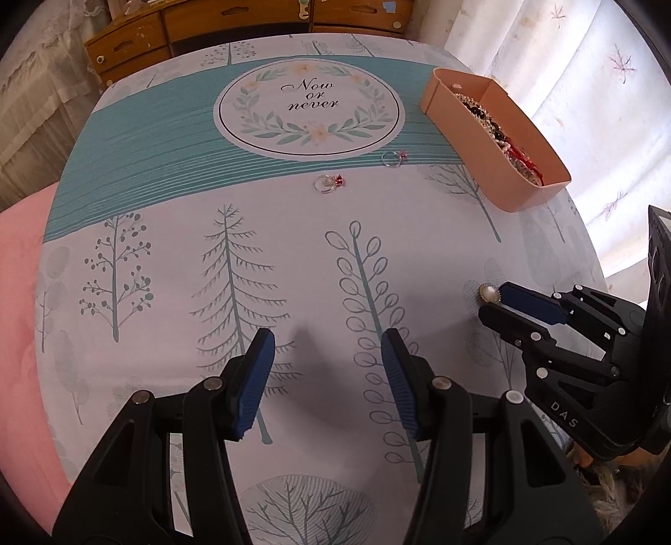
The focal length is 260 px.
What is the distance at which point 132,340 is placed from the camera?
136 mm

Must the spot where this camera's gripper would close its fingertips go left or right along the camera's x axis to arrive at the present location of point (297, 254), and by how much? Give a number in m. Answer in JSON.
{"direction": "left", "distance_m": 0.020}

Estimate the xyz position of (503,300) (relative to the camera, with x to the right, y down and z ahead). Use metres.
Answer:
(0.136, 0.029, 0.166)

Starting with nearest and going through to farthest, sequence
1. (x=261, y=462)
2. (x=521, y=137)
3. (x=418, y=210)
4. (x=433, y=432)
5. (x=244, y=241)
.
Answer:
(x=433, y=432) → (x=261, y=462) → (x=244, y=241) → (x=418, y=210) → (x=521, y=137)

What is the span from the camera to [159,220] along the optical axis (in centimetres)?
17.0

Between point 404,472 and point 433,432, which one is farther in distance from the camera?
point 404,472

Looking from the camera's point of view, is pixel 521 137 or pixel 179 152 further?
pixel 521 137

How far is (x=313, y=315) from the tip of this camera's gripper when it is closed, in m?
0.028

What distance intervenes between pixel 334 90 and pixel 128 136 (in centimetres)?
24.5

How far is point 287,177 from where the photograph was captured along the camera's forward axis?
0.192 m

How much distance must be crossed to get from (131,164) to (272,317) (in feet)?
0.695

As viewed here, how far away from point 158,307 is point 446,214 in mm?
230

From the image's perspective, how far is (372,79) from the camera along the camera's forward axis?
262 mm

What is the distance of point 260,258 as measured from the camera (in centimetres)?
16.7

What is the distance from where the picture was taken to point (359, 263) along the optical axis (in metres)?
0.172

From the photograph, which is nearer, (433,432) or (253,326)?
(433,432)

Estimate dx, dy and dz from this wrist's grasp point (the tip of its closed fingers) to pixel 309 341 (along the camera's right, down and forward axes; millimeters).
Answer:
(-12, 13, 20)

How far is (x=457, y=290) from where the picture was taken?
171mm

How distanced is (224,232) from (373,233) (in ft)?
0.346

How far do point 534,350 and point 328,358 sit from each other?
12.5cm

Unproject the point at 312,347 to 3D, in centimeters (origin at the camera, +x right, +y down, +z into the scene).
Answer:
(-1.0, 5.1, 15.0)

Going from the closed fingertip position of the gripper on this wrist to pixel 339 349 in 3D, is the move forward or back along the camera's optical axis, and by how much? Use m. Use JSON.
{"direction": "forward", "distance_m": 0.020}

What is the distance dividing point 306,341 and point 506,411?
0.386 feet

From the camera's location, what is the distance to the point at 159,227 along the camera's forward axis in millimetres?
168

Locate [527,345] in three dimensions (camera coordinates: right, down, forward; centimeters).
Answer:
(11.9, 4.9, 11.5)

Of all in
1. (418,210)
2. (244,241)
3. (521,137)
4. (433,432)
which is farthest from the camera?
(521,137)

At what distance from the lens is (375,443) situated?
131mm
